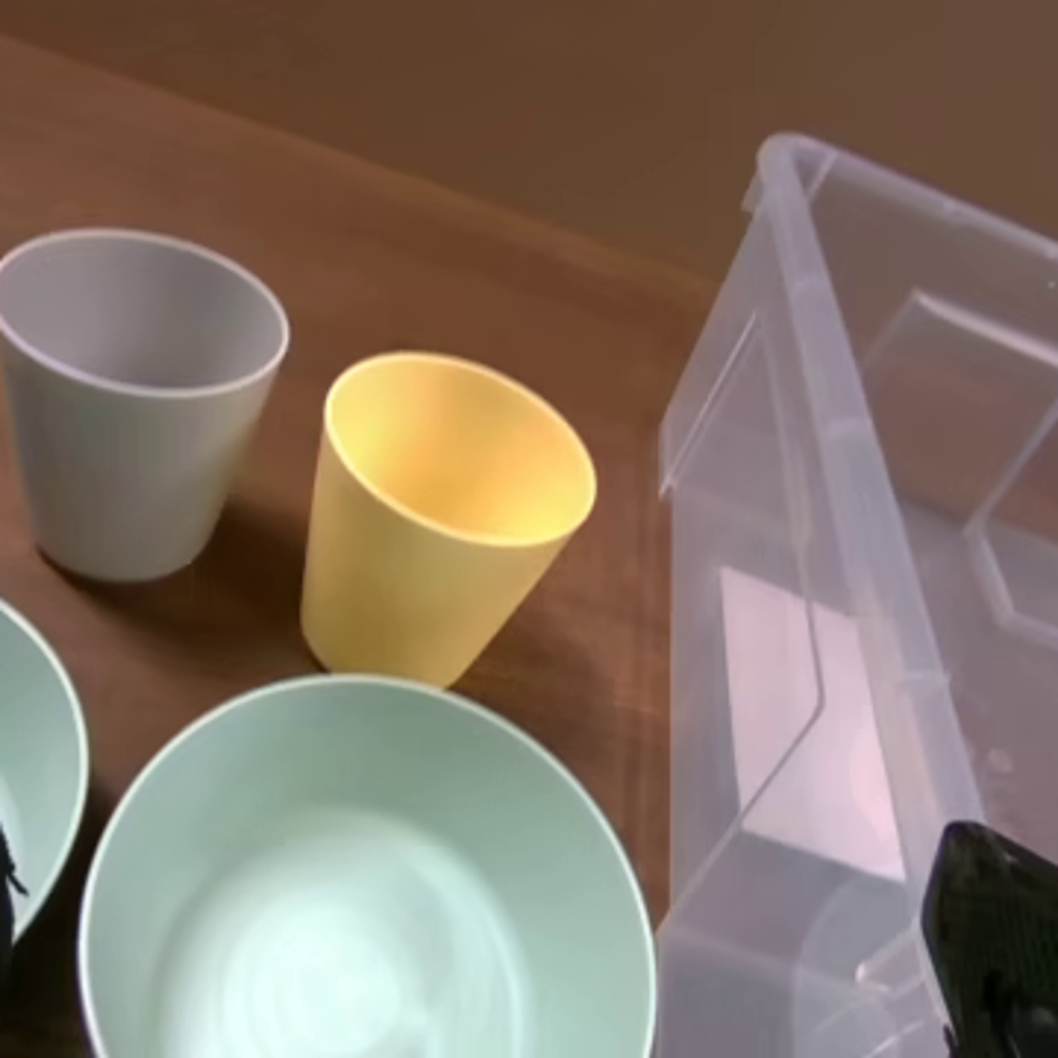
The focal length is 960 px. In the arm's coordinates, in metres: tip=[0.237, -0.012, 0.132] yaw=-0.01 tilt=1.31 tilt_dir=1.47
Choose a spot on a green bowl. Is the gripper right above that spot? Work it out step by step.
Green bowl: pixel (365, 900)
Spot straight below the gripper: below the picture
Error right in the picture ~ 0.020 m
Error up in the picture ~ 0.069 m
Picture right, in the arm's axes = (cos(yaw), sin(yaw)) = (cos(-0.01), sin(-0.01)) = (1.000, -0.010)
Picture up, in the arm's axes = (-sin(yaw), cos(yaw)) = (0.010, 1.000)
Move = error right * picture right + error up * picture up = 0.020 * (1.000, -0.010) + 0.069 * (0.010, 1.000) = (0.021, 0.069) m
Target = tip + move = (0.237, -0.012) + (0.021, 0.069) = (0.258, 0.057) m
Length of the move = sqrt(0.021**2 + 0.069**2) = 0.072 m
Lined up (within 0.02 m)? 0.072 >= 0.02, so no
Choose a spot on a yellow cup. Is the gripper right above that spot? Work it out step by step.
Yellow cup: pixel (456, 480)
Spot straight below the gripper: below the picture
Error right in the picture ~ 0.027 m
Error up in the picture ~ 0.185 m
Picture right, in the arm's axes = (cos(yaw), sin(yaw)) = (cos(-0.01), sin(-0.01)) = (1.000, -0.010)
Picture up, in the arm's axes = (-sin(yaw), cos(yaw)) = (0.010, 1.000)
Move = error right * picture right + error up * picture up = 0.027 * (1.000, -0.010) + 0.185 * (0.010, 1.000) = (0.029, 0.185) m
Target = tip + move = (0.237, -0.012) + (0.029, 0.185) = (0.266, 0.173) m
Length of the move = sqrt(0.029**2 + 0.185**2) = 0.187 m
Lined up (within 0.02 m)? 0.187 >= 0.02, so no
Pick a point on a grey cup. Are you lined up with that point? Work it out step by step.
Grey cup: pixel (142, 333)
Spot straight below the gripper: below the picture
Error right in the picture ~ -0.076 m
Error up in the picture ~ 0.210 m
Picture right, in the arm's axes = (cos(yaw), sin(yaw)) = (cos(-0.01), sin(-0.01)) = (1.000, -0.010)
Picture up, in the arm's axes = (-sin(yaw), cos(yaw)) = (0.010, 1.000)
Move = error right * picture right + error up * picture up = -0.076 * (1.000, -0.010) + 0.210 * (0.010, 1.000) = (-0.074, 0.211) m
Target = tip + move = (0.237, -0.012) + (-0.074, 0.211) = (0.163, 0.199) m
Length of the move = sqrt((-0.074)**2 + 0.211**2) = 0.224 m
Lined up (within 0.02 m)? 0.224 >= 0.02, so no
